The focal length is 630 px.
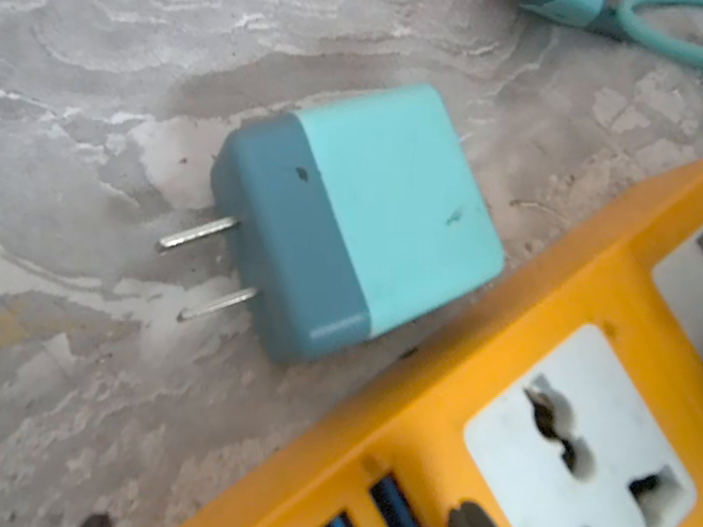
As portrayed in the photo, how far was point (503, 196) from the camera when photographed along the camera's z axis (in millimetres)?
153

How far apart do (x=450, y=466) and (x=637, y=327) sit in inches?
1.78

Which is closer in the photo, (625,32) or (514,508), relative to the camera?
(514,508)

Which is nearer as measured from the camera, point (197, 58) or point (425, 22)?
point (197, 58)

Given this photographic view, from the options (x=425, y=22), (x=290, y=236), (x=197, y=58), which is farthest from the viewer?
(x=425, y=22)

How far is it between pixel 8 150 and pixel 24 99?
0.010 metres

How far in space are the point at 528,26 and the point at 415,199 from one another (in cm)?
7.6

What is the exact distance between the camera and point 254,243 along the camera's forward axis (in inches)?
4.40

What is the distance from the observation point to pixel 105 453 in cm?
11.5

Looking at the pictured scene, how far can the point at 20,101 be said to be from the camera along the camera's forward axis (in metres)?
0.117

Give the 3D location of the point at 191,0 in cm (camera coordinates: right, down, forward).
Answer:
(-3.6, -5.6, 13.3)

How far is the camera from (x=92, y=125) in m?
0.122

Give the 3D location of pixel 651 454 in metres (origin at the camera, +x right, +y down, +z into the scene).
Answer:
(0.050, 0.029, 0.118)

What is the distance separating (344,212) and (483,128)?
0.060 metres

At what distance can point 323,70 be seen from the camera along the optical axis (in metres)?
0.141

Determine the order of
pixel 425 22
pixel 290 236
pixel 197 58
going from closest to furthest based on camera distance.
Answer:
pixel 290 236 < pixel 197 58 < pixel 425 22

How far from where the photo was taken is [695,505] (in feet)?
0.391

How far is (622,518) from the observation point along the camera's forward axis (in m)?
0.113

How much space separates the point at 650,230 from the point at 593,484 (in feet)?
0.154

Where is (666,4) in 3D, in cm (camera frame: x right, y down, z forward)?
(8.7, -6.9, 17.9)

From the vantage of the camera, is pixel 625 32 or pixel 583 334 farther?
pixel 625 32

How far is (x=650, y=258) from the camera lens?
12.8 cm

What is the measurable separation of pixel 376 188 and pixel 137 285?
5.0 cm
